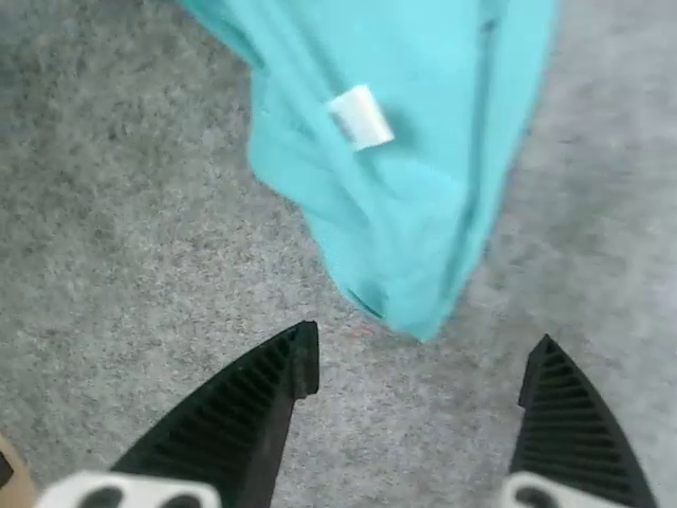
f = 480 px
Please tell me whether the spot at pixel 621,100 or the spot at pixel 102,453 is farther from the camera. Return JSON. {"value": "spot at pixel 102,453"}
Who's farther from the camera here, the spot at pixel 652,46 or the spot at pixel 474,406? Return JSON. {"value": "spot at pixel 474,406"}
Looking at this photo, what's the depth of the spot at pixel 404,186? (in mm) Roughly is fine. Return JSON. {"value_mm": 147}
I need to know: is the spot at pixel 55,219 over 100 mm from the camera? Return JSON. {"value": true}
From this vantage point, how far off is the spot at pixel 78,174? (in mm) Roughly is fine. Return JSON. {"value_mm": 162}
